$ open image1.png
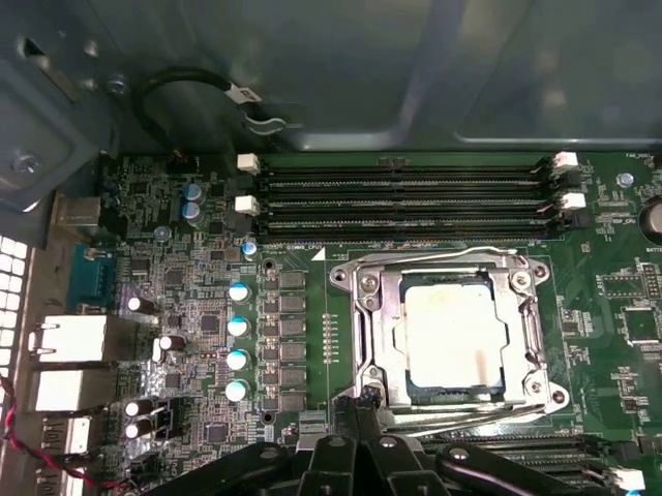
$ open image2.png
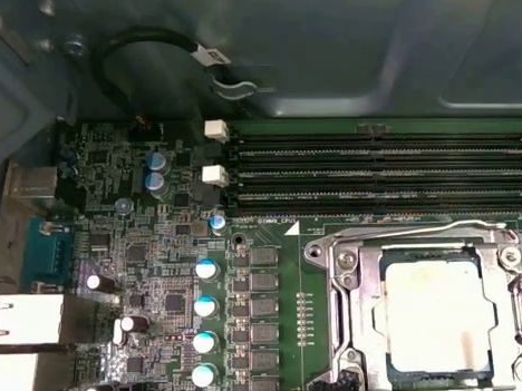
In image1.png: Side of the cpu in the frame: right.
